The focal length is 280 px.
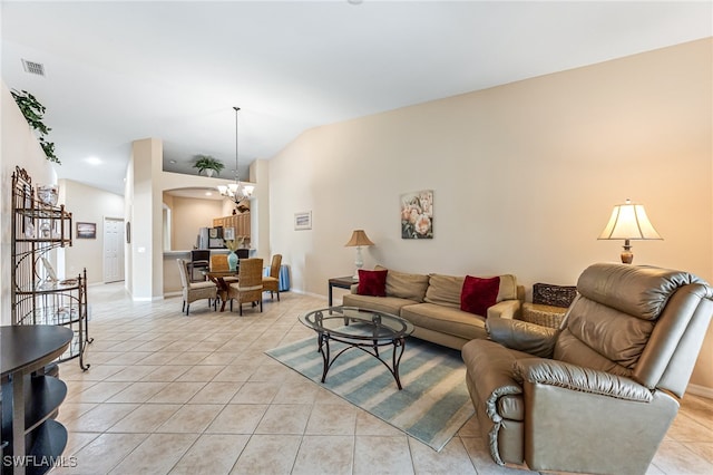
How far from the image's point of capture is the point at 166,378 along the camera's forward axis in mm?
2596

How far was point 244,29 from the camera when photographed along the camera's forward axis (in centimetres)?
269

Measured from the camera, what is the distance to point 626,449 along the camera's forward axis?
55.9 inches

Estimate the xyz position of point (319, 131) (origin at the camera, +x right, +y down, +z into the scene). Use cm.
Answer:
(-76, -218, 581)

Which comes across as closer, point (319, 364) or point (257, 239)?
point (319, 364)

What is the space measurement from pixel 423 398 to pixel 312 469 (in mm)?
1049

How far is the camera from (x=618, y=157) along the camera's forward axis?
279cm

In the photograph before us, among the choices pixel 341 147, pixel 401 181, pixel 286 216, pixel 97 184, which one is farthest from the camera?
pixel 97 184

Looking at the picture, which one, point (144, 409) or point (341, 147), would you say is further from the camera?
point (341, 147)

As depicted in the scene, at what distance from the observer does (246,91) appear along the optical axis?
13.3ft

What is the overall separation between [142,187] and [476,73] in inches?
255

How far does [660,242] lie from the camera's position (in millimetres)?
2580

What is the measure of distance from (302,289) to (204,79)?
426 centimetres

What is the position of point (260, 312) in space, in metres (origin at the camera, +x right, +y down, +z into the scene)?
(-1.66, 1.30, 4.91)

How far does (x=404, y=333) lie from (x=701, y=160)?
2911 mm

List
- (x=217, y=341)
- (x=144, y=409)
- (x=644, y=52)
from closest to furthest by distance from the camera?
(x=144, y=409) < (x=644, y=52) < (x=217, y=341)

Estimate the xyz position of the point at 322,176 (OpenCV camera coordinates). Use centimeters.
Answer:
(-69, -124, 579)

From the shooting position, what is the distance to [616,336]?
1.64m

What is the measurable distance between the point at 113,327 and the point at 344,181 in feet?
14.0

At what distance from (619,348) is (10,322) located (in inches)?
180

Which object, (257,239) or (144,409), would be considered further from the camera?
(257,239)

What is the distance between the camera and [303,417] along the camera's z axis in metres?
2.04

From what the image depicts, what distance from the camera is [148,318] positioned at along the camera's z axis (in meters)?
4.62
